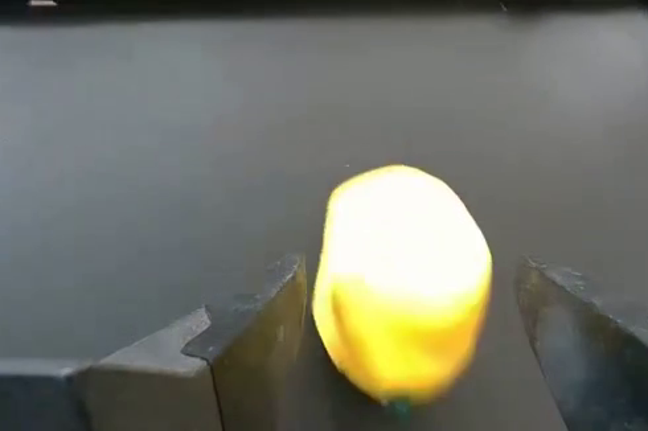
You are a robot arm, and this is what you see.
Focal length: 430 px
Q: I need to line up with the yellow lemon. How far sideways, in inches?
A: 0.1 inches left
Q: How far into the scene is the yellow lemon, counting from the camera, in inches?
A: Approximately 4.2 inches
